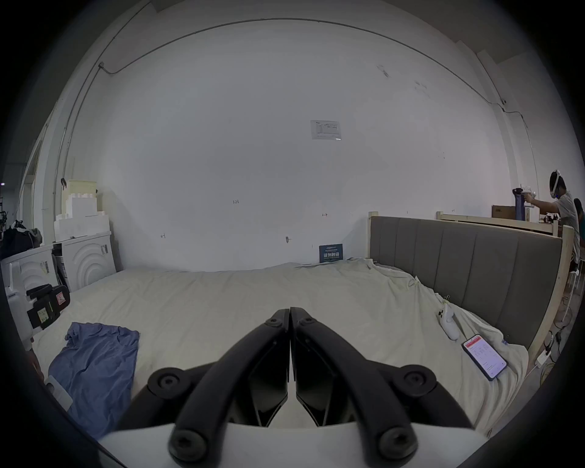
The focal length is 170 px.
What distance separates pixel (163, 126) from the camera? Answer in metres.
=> 0.98m.
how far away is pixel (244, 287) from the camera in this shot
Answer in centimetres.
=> 82cm.
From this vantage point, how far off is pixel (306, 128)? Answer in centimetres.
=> 111cm.
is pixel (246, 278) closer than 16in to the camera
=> No.
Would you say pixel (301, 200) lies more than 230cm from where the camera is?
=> No.
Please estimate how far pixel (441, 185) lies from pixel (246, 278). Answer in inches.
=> 75in.
